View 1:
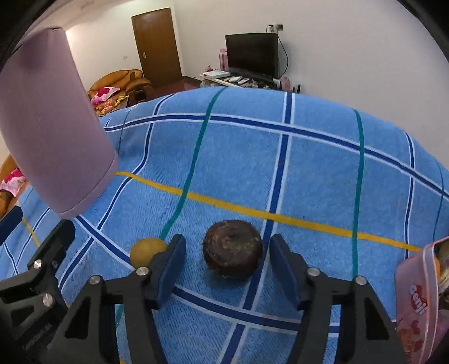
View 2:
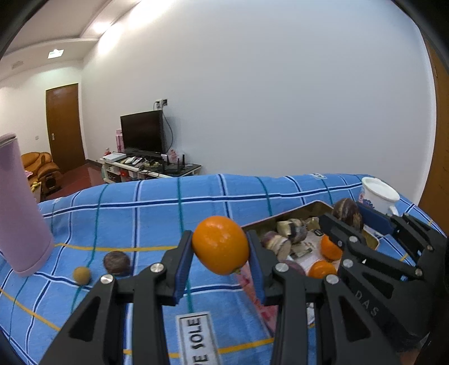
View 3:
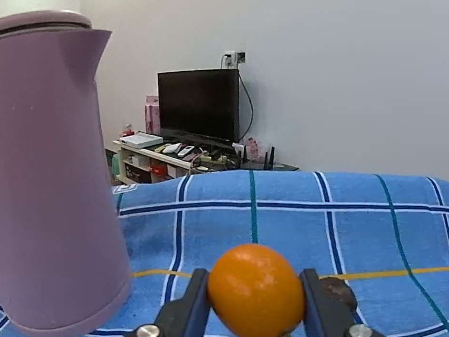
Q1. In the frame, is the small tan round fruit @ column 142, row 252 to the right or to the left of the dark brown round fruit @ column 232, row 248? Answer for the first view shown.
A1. left

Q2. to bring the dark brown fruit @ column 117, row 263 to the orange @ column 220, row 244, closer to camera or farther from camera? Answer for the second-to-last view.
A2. closer

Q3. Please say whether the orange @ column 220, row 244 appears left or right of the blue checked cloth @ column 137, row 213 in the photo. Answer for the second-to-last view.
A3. right

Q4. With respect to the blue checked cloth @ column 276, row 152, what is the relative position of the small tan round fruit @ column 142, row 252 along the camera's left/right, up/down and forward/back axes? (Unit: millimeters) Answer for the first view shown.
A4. left 101, then down 76, then back 44

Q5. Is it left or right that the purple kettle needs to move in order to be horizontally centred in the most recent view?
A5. right

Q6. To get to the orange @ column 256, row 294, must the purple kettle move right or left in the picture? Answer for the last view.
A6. right

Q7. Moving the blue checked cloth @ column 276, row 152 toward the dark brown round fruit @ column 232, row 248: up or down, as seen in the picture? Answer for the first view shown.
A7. down

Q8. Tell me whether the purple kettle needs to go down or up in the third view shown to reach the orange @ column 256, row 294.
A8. down

